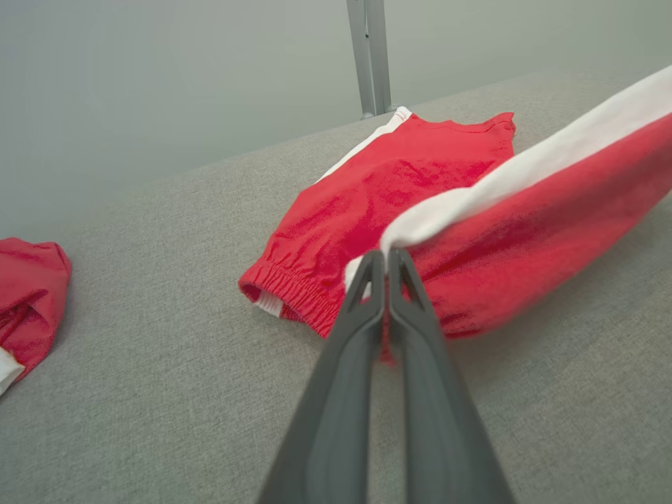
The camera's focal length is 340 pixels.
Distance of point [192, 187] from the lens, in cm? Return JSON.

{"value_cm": 40.3}

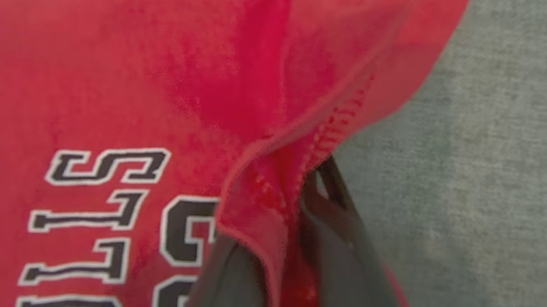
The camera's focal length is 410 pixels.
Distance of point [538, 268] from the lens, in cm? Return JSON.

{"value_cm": 10.0}

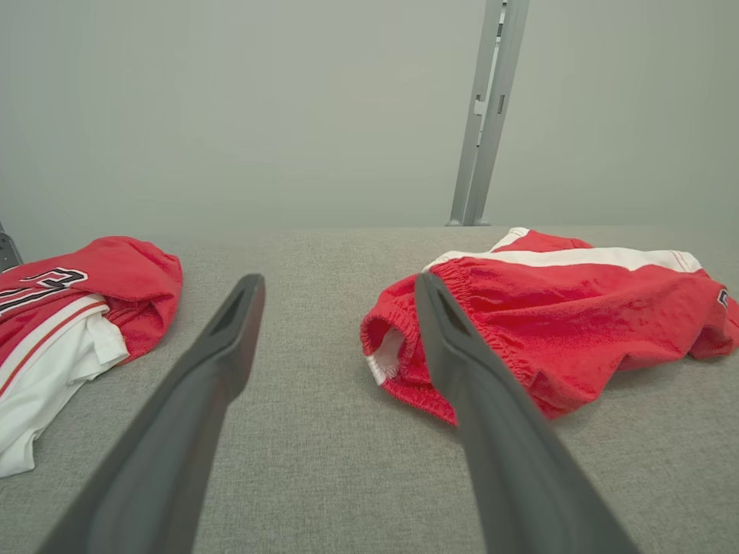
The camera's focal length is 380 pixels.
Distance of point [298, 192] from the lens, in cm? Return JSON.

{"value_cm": 77.9}

